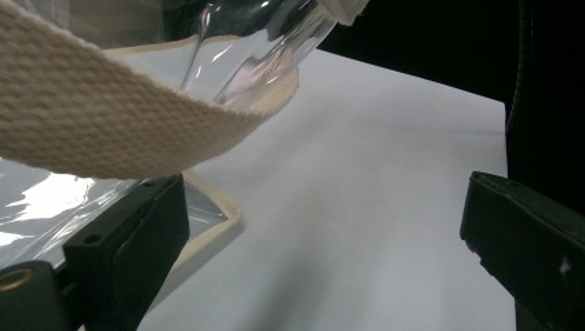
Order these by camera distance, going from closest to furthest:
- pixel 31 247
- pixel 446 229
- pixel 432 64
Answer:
pixel 31 247, pixel 446 229, pixel 432 64

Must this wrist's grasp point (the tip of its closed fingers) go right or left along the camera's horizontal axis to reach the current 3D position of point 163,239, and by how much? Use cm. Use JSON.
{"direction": "left", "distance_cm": 4.2}

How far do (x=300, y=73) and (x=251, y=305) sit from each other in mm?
374

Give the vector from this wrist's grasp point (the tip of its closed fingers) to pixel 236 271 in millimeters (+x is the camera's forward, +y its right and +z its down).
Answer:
(51, -40, 50)

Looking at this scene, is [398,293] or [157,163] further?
[398,293]

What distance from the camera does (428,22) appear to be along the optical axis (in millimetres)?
618

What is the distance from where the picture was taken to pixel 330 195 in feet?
0.765

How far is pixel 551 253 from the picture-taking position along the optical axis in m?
0.063

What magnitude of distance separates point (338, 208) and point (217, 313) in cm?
11.2

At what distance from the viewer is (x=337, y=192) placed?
237 mm

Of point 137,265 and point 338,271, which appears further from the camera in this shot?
point 338,271

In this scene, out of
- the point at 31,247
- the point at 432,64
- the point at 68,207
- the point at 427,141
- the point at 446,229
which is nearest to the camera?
the point at 31,247

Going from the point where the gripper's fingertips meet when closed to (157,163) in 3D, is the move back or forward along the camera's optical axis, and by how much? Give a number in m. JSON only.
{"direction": "back", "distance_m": 0.048}

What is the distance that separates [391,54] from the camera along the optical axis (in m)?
0.684

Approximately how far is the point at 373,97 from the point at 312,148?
0.634ft

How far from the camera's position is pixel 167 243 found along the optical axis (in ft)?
0.252

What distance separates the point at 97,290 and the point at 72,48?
0.043 meters

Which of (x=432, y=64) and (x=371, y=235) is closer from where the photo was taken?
(x=371, y=235)

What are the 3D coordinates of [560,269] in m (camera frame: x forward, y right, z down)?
(0.061, 0.055, 0.021)

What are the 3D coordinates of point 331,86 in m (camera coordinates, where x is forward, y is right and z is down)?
(0.440, 0.057, -0.117)

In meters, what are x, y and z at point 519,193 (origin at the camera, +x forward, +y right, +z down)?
(0.076, 0.058, 0.007)

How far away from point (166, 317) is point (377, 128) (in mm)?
284

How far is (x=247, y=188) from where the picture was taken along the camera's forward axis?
0.730 ft

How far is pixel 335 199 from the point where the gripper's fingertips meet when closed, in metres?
0.120

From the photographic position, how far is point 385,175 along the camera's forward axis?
0.269 m

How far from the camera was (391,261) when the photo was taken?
0.618ft

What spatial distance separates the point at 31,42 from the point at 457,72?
71.7cm
